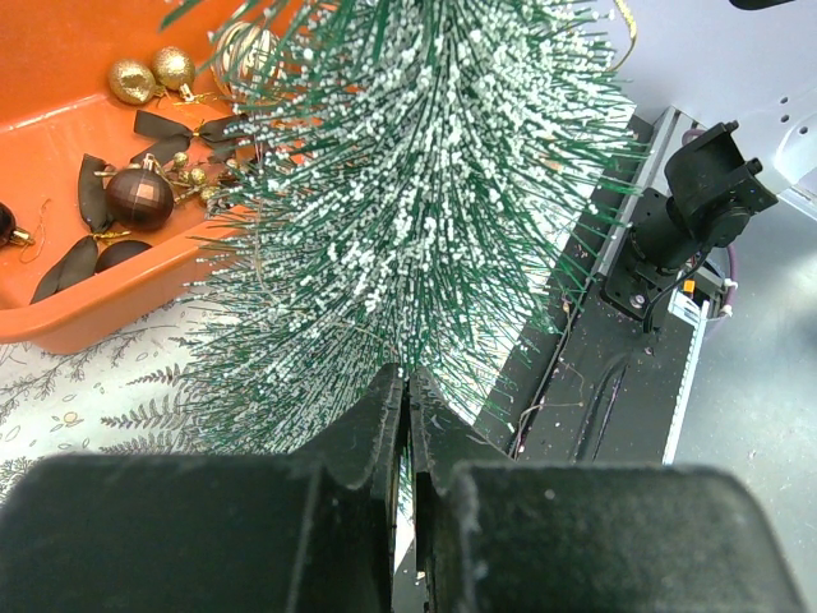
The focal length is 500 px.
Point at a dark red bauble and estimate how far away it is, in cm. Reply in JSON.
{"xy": [137, 194], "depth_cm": 37.4}
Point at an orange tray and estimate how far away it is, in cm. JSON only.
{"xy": [60, 115], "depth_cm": 43.4}
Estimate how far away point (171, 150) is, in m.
0.440
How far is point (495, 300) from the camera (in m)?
0.144
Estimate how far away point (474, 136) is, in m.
0.115
